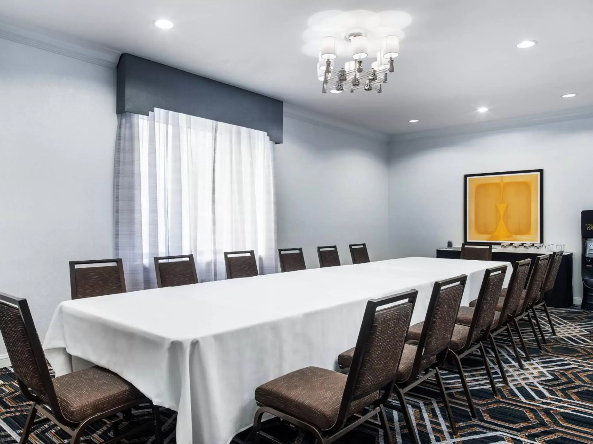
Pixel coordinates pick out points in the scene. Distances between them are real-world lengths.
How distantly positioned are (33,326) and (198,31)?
289 centimetres

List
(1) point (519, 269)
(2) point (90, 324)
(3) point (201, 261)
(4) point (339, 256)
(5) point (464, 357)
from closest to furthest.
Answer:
(2) point (90, 324)
(1) point (519, 269)
(5) point (464, 357)
(3) point (201, 261)
(4) point (339, 256)

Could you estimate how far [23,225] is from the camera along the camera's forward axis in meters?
3.61

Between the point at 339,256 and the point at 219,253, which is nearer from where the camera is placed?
the point at 219,253

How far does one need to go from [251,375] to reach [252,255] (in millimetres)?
2285

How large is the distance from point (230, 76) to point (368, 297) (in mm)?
3255

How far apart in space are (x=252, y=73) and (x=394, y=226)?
4711 mm

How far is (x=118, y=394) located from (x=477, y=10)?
355 cm

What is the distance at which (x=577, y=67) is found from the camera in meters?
4.65

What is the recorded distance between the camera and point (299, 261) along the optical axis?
472 centimetres

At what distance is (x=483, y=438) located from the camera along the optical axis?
241 centimetres

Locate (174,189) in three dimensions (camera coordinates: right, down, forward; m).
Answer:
(-1.31, -0.35, 4.58)

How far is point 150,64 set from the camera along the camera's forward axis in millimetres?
4340

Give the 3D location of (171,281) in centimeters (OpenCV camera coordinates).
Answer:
(-102, 49, 351)

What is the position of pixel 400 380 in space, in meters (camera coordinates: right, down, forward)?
(0.53, 0.80, 2.19)

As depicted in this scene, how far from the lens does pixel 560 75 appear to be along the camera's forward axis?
16.1ft

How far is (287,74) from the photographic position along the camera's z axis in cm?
483

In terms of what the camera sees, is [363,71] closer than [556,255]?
Yes

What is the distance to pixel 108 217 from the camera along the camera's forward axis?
414cm

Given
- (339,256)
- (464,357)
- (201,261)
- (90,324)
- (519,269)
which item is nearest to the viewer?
(90,324)

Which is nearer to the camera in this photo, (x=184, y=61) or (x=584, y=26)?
(x=584, y=26)

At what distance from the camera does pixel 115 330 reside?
6.61ft

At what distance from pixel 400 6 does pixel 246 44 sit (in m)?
1.42
